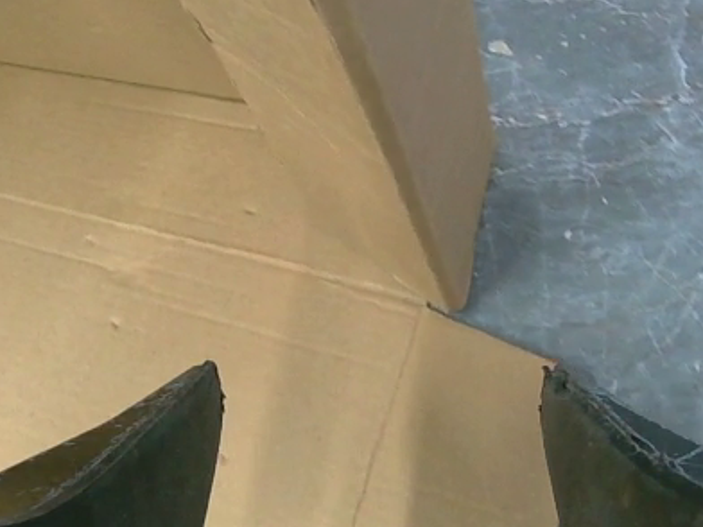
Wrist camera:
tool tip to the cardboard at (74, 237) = 6.7 inches
